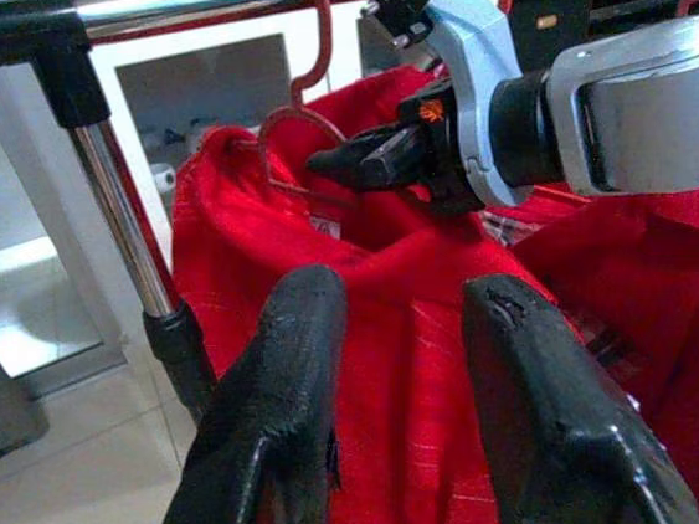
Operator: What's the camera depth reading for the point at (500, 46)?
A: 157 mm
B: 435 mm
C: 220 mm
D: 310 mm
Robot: C
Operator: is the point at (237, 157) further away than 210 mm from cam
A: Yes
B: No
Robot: A
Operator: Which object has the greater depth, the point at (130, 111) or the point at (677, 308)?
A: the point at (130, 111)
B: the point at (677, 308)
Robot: A
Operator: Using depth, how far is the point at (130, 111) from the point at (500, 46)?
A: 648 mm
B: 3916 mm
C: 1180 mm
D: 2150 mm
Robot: A
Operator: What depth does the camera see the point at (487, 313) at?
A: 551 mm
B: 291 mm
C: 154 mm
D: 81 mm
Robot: D
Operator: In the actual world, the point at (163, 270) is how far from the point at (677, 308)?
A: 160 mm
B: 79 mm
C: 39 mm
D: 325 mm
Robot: D
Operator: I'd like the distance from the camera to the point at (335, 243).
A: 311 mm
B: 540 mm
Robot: A
